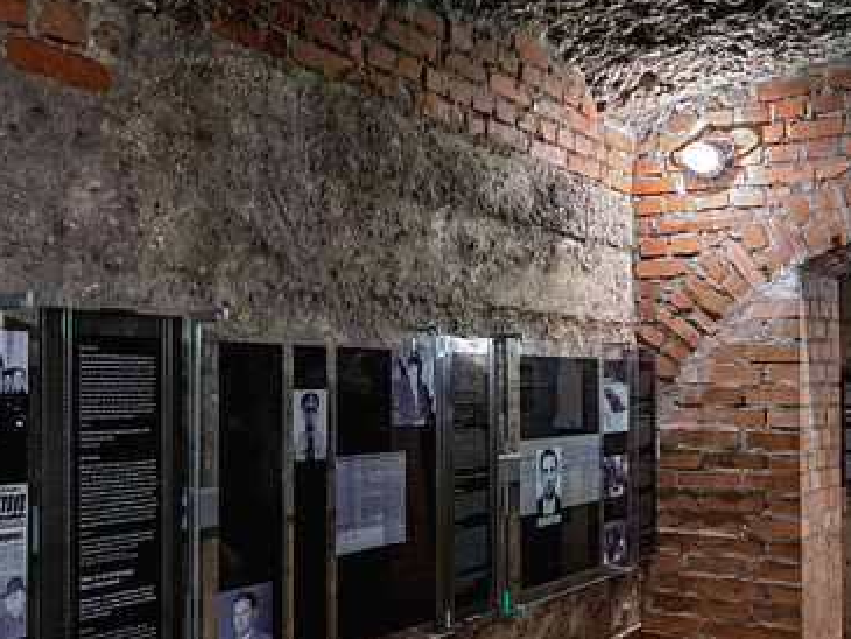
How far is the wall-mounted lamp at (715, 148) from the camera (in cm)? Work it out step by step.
Edges: (688, 174), (752, 126)
True size ≈ 32.9 cm
Size in pixels = √((752 - 688)² + (174 - 126)²) = 80 px
Focal length ≈ 970 px
Depth = focal length · true size / size in pixels = 970 · 32.9 / 80 = 398.9 cm
